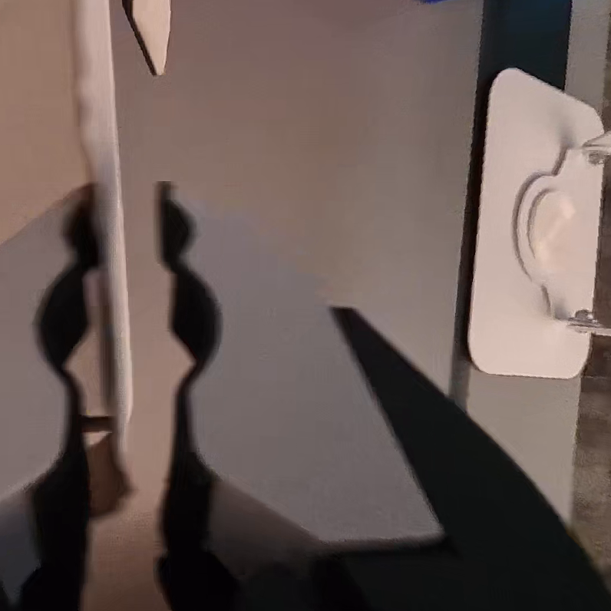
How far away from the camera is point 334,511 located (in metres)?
0.072

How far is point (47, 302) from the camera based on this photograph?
0.091 meters

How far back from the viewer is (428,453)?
0.082m

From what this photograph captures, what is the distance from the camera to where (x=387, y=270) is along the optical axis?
1.397 ft

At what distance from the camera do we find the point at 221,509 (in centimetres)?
7.1

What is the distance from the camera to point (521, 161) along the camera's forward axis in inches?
20.42

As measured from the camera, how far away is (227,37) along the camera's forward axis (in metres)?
0.320

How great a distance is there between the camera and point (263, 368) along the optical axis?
8.7 cm

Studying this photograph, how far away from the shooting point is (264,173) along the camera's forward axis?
346 millimetres
